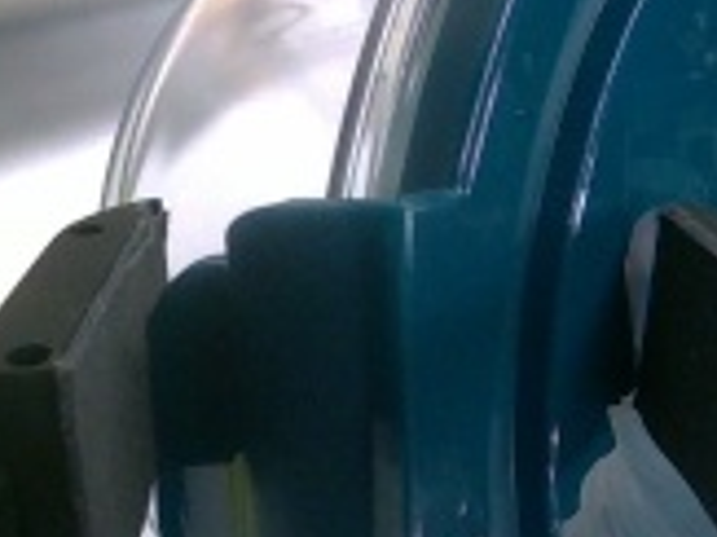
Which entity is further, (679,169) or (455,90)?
(679,169)

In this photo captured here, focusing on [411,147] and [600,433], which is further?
[600,433]

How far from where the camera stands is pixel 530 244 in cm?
9.9

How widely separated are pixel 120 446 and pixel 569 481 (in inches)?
2.21

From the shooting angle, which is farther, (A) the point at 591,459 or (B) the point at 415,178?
(A) the point at 591,459

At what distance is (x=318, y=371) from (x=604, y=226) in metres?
0.05

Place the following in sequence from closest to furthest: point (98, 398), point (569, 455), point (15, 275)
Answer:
1. point (98, 398)
2. point (569, 455)
3. point (15, 275)

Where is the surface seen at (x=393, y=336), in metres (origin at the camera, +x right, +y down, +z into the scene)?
(0.003, 0.006, 0.083)

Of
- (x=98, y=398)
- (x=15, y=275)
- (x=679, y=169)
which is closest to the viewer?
(x=98, y=398)

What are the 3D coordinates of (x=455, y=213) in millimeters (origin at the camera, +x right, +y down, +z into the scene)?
(9, -5, 86)

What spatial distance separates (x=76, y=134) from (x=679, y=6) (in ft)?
0.72

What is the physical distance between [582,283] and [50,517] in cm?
6.3

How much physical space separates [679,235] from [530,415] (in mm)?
26

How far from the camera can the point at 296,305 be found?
87mm

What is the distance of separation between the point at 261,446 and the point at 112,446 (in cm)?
1.4

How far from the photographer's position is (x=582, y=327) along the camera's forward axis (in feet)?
0.37

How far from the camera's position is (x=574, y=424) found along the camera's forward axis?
0.374ft

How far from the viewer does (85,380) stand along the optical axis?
7.8 centimetres

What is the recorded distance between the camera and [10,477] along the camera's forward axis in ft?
0.25

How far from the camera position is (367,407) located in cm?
8.5

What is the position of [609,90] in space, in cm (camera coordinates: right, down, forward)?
(2.9, -2.1, 11.3)

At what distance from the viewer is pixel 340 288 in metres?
0.09

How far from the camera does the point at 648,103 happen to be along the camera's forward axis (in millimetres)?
125
